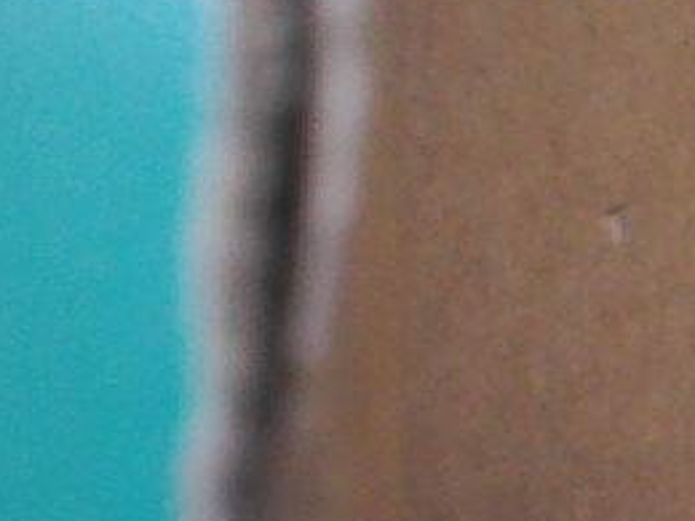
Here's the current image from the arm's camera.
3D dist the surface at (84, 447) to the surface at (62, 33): 5.4in
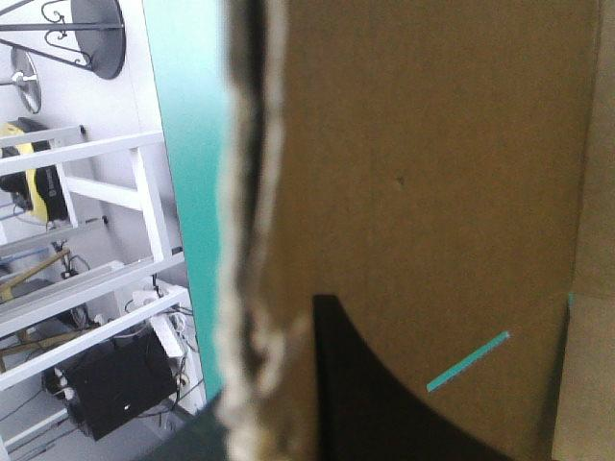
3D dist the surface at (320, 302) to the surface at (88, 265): 125.5in
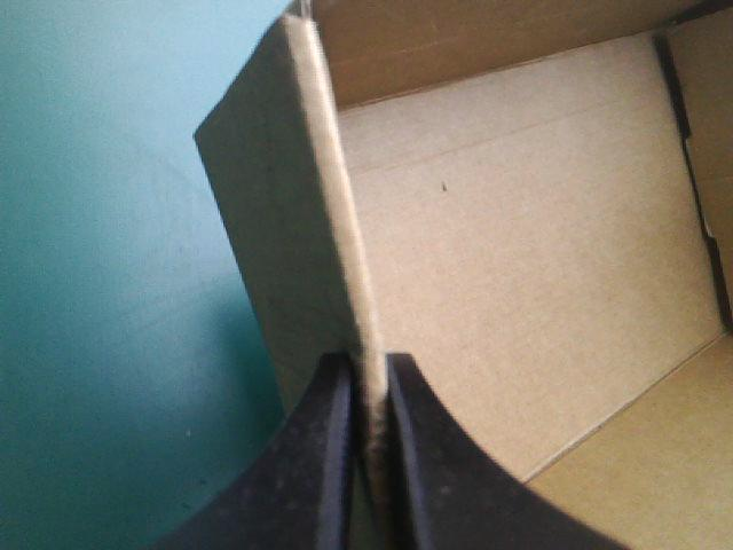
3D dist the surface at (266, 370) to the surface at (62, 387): 4.1in
